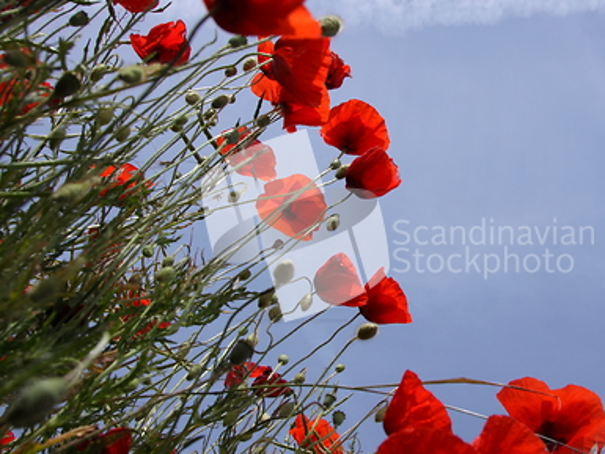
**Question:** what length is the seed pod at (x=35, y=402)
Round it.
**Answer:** 1 inch

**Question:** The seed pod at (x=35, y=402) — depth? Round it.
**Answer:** 9 inches

